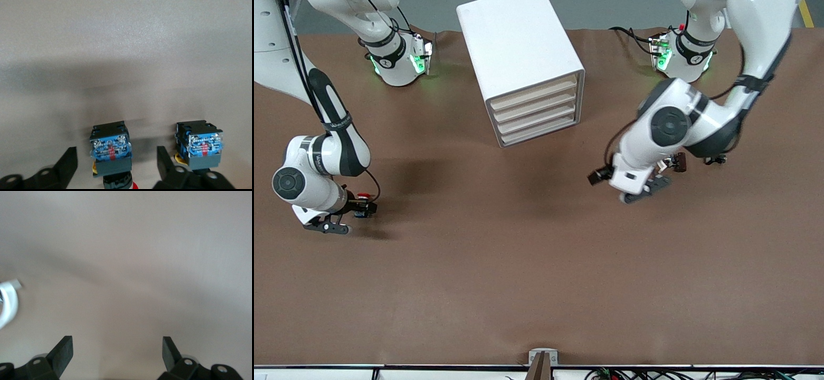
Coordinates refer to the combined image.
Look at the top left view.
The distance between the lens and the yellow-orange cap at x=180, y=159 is 15.3 centimetres.
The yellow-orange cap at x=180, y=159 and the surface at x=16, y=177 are 13.8 centimetres apart.
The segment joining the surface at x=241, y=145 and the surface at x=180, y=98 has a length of 9.7 centimetres.
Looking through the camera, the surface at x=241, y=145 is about 17.2 centimetres away.
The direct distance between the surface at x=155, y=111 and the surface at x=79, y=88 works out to 7.6 centimetres.
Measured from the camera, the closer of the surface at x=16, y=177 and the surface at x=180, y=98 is the surface at x=16, y=177.
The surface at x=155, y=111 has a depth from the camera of 15.1 centimetres.
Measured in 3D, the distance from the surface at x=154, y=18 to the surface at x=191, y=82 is 6.8 centimetres.
